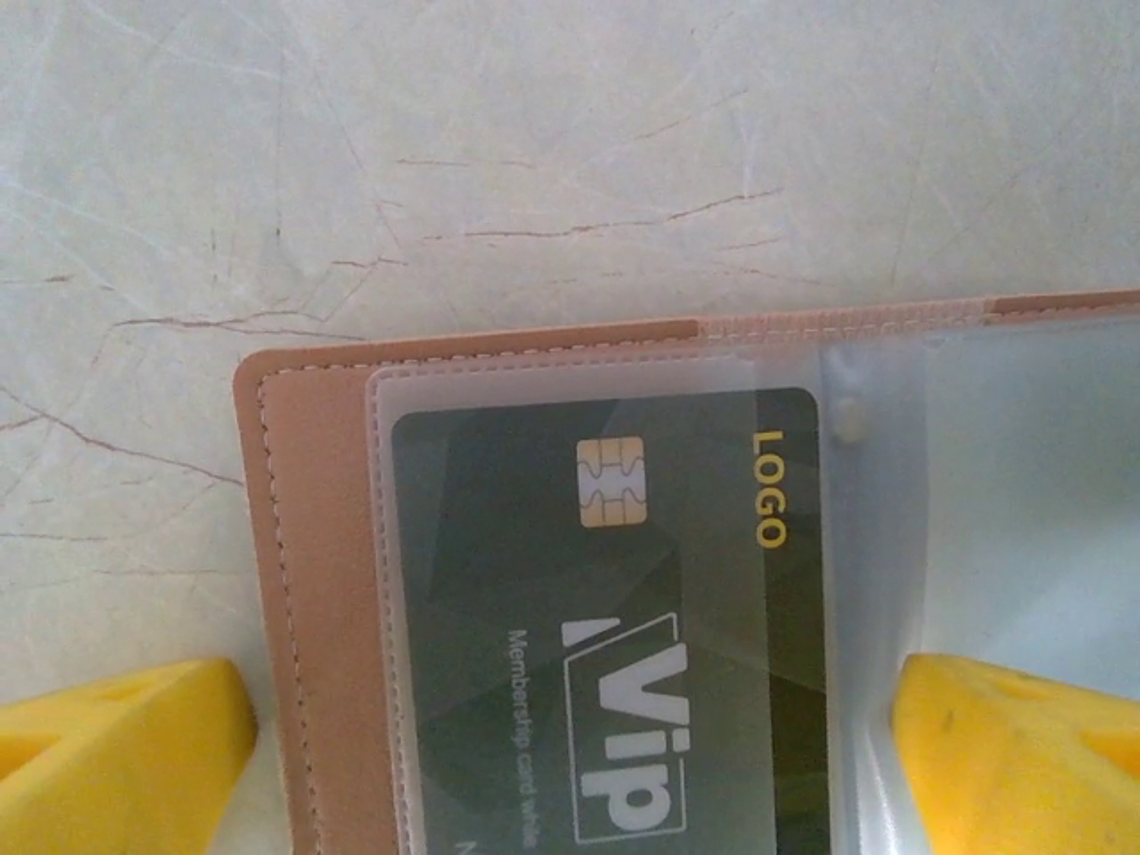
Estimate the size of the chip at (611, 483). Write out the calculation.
Real size ≈ 1.1 cm
Opposite edges: (610, 439), (613, 526)
Size in pixels = √((613 − 610)² + (526 − 439)²) = 87 px
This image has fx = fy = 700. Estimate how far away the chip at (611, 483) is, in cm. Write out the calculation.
Distance from the camera = focal length × real size ÷ size in pixels = 700 × 1.1 ÷ 87 = 8.9 cm
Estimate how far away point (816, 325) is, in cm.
9.9
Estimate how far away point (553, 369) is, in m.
0.092
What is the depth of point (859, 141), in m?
0.099
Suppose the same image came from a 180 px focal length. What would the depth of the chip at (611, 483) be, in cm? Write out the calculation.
Distance from the camera = focal length × real size ÷ size in pixels = 180 × 1.1 ÷ 87 = 2.3 cm
